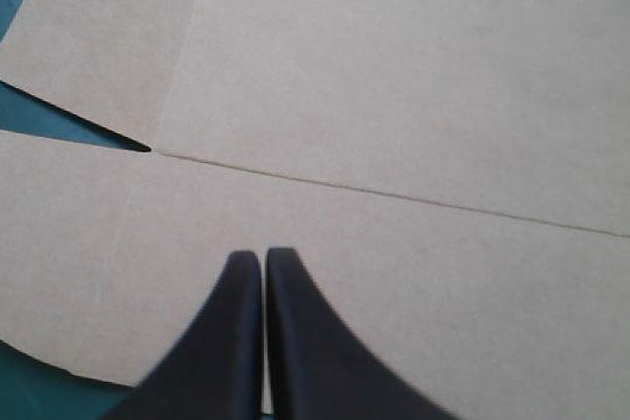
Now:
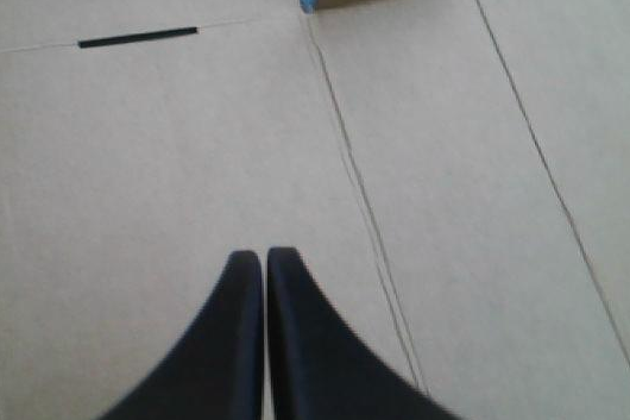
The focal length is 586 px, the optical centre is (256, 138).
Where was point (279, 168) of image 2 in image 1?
[221, 34]
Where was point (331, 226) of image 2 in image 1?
[274, 71]
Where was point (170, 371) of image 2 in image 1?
on the gripper
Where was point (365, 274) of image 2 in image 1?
[312, 103]
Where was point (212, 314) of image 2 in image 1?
on the gripper
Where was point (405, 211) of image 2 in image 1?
[344, 51]
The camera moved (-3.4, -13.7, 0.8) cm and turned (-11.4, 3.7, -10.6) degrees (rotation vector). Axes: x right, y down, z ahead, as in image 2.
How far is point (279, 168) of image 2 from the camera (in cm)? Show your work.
In image 1: (221, 34)
Lens distortion: small
Corrected for the turn = (221, 34) rotated by (11.4, -3.7, 10.6) degrees = (212, -101)
Parallax in y = -101 - 168 = -269 px
Pixels from centre = -101 - 138 = -239 px
Depth = (focal length × move down - pixels from centre × move ahead) / parallax = (586 × (-13.7) - (-239) × 0.8) / (-269) = (-8028.2 - (-191.2)) / (-269) = -7837 / (-269) = 29.1 cm
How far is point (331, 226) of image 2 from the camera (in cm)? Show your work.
In image 1: (274, 71)
Lens distortion: small
Corrected for the turn = (274, 71) rotated by (11.4, -3.7, 10.6) degrees = (260, -50)
Parallax in y = -50 - 226 = -276 px
Pixels from centre = -50 - 138 = -188 px
Depth = (focal length × move down - pixels from centre × move ahead) / parallax = (586 × (-13.7) - (-188) × 0.8) / (-276) = (-8028.2 - (-150.4)) / (-276) = -7877.8 / (-276) = 28.5 cm
